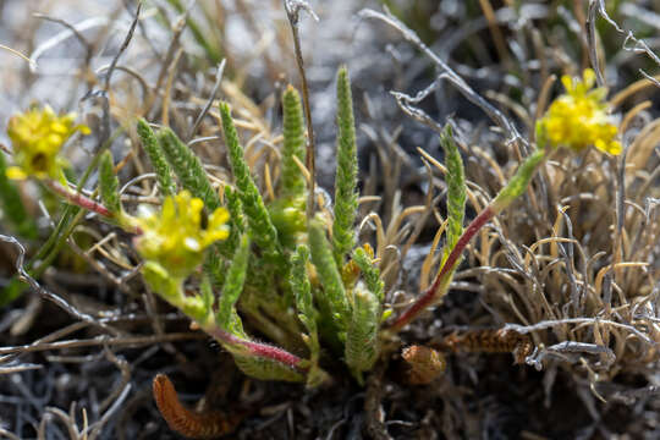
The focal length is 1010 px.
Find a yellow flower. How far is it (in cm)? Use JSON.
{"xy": [180, 234], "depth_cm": 14.7}
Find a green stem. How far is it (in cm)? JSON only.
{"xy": [468, 235], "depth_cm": 16.4}
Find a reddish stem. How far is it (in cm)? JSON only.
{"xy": [444, 270], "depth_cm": 17.2}
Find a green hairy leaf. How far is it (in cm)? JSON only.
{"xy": [345, 172], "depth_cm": 17.1}
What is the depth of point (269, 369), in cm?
18.0
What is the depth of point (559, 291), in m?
0.193
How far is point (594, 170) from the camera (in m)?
0.207
